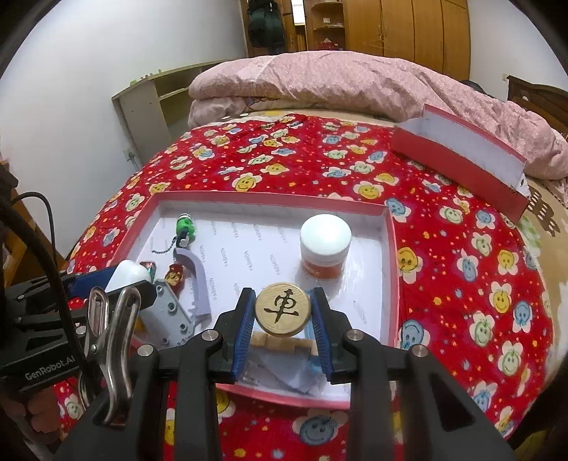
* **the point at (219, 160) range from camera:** 33.9 centimetres
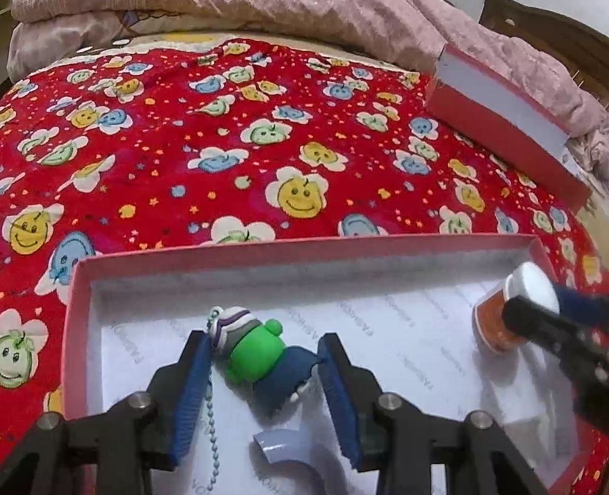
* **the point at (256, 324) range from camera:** 11.7 centimetres
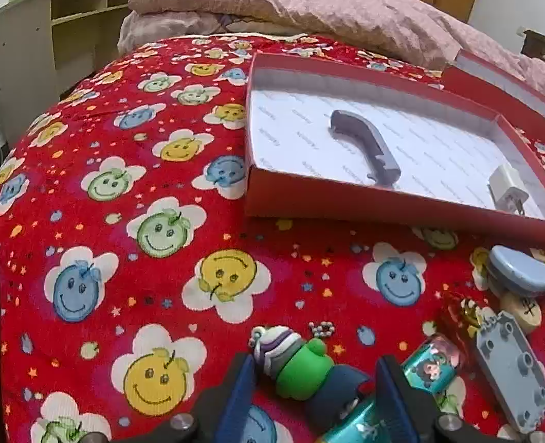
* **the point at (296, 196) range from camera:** 15.5 centimetres
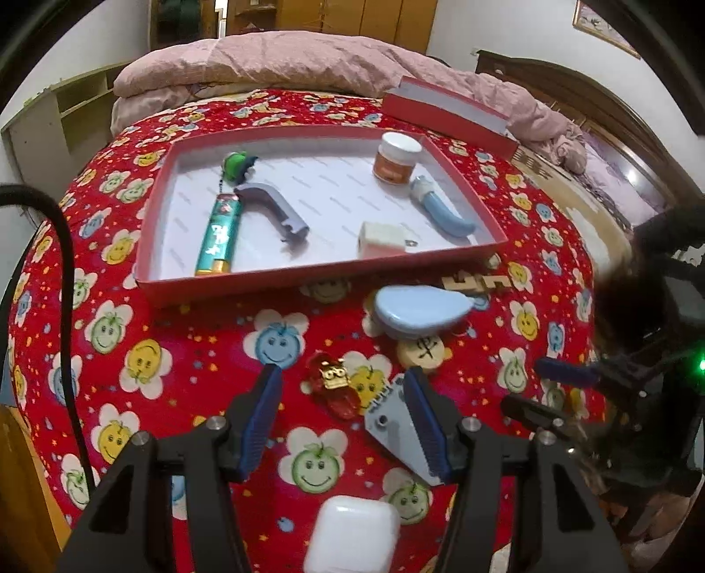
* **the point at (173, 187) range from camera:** 20.0 centimetres
